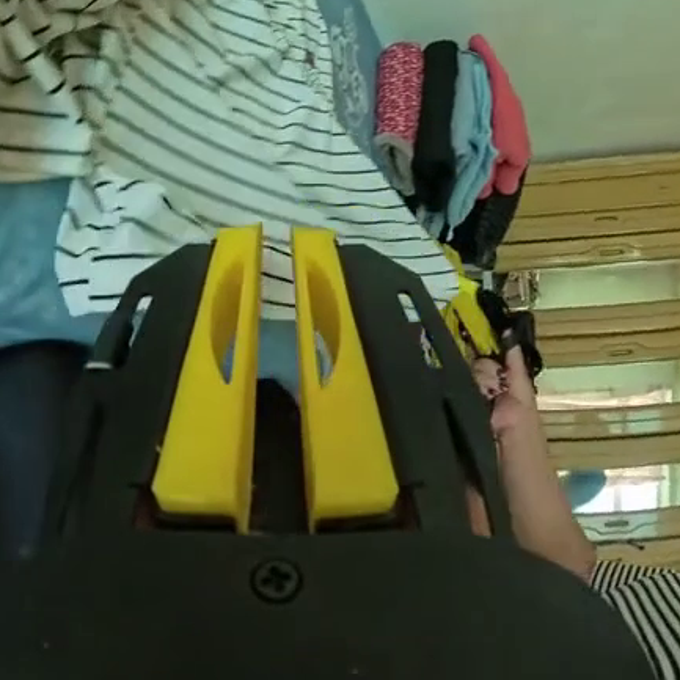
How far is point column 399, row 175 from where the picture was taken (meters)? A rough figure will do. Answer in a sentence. Looking through the camera, point column 399, row 175 is about 1.14 meters away.
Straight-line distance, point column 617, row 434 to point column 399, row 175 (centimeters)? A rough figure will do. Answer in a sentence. Measured in 3D, the distance from point column 617, row 434 to point column 399, row 175 is 140 centimeters.
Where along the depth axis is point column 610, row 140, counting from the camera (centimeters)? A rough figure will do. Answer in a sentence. From the lens, point column 610, row 140 is about 167 centimeters away.
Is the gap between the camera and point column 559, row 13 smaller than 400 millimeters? nope
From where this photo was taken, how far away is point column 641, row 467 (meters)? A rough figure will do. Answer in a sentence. From the viewpoint of this photo, point column 641, row 467 is 1.63 meters away.
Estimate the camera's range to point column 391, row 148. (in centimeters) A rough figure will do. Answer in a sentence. The estimated depth of point column 391, row 148 from the camera is 105 centimeters.
